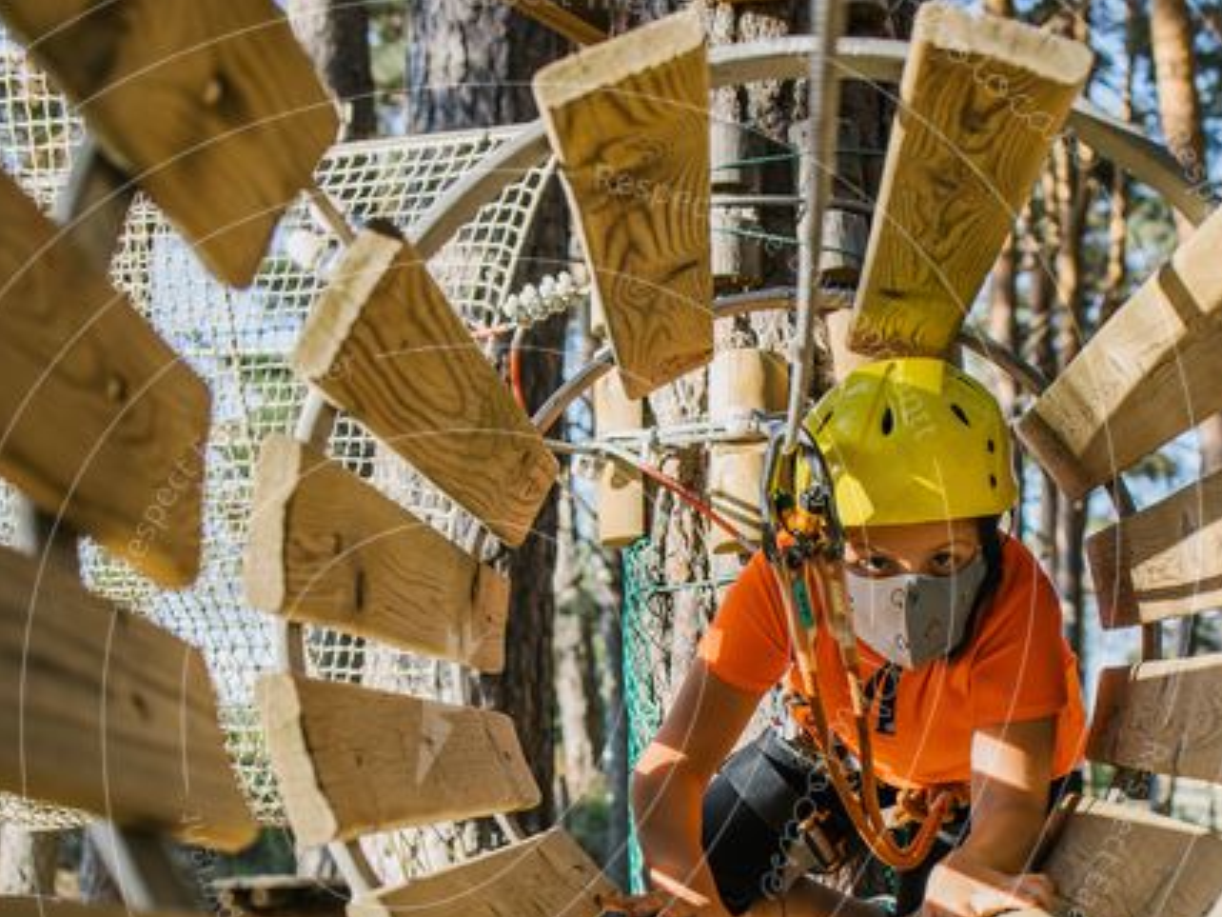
As the crow flies, the yellow helmet seen at (909, 444) to the white face mask seen at (915, 612) is 0.21 metres.
Comparing the surface at (752, 364) with the white face mask, the nearer to the camera is the white face mask.
Of the surface at (41, 144) and the yellow helmet, nearest the camera position is the yellow helmet.
The camera sees the surface at (989, 647) at a depth of 2.58 metres.
